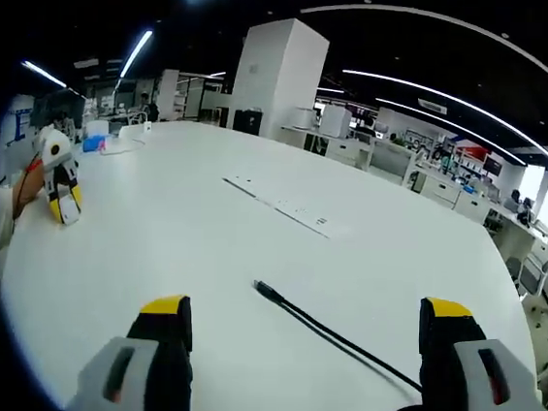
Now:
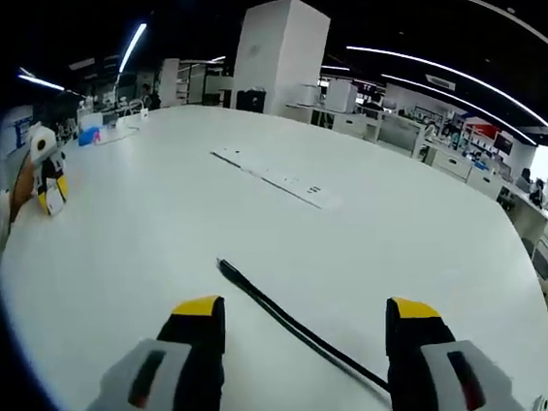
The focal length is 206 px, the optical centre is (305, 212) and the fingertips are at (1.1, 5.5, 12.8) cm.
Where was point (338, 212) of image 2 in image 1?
[344, 242]
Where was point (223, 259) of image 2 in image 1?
[260, 281]
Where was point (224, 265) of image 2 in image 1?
[261, 285]
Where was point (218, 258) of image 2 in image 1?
[256, 280]
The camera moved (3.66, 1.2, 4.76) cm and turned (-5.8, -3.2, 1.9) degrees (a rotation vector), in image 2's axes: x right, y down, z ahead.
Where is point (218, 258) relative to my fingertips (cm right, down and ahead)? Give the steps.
Same point in image 1: (256, 280)
Lens distortion: small
With the camera's turn undone = (256, 280) rotated by (5.8, 3.2, -1.9) degrees = (271, 258)
Shift in x = 271 - 218 = 53 px
Pixels from centre = 271 - 305 = -34 px
Depth = (focal length * move right - pixels from centre * move ahead) / shift = (206 * 3.66 - (-34) * 4.76) / 53 = (753.96 - (-161.84)) / 53 = 915.8 / 53 = 17.3 cm
Right of the camera ≈ -8.0 cm
Down from the camera ≈ 4.2 cm
From the fingertips = (right, down, depth) - fingertips = (-8.0, 4.2, 17.3) - (1.1, 5.5, 12.8) = (-9.1, -1.3, 4.5) cm
If I closed now, would that point be between the fingertips? no
